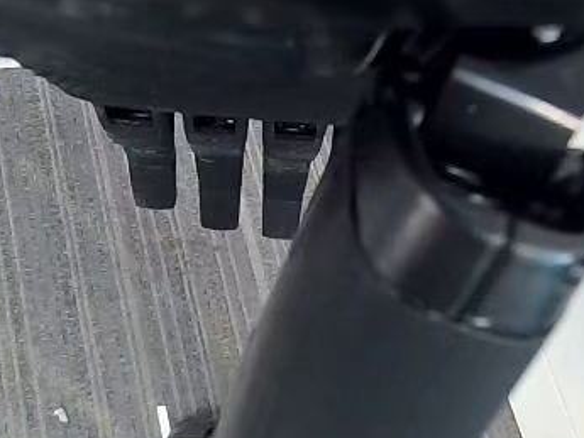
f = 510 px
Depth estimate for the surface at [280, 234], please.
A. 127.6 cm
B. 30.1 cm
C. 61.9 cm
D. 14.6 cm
D. 14.6 cm
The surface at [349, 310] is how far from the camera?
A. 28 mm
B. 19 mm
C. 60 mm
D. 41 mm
C. 60 mm
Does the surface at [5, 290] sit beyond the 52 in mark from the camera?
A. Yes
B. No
B. No
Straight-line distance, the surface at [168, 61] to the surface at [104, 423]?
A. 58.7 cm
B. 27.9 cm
A. 58.7 cm
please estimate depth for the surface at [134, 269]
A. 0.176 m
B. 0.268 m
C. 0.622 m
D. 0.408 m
C. 0.622 m
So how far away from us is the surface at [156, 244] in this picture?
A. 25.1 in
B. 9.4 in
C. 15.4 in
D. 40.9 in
A. 25.1 in
